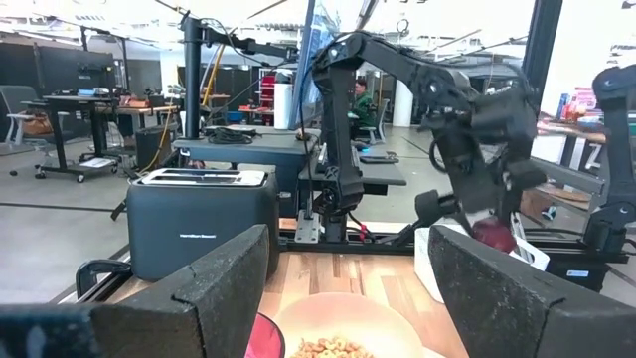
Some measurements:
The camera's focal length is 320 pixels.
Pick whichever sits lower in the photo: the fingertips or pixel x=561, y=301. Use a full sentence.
In the photo, pixel x=561, y=301 appears lower than the fingertips.

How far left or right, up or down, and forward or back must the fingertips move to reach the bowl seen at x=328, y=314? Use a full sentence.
The move that takes the tool tip to the bowl seen at x=328, y=314, in its own frame, is 0.001 m to the left, 0.257 m down and 0.246 m forward.

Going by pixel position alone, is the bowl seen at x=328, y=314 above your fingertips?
No.

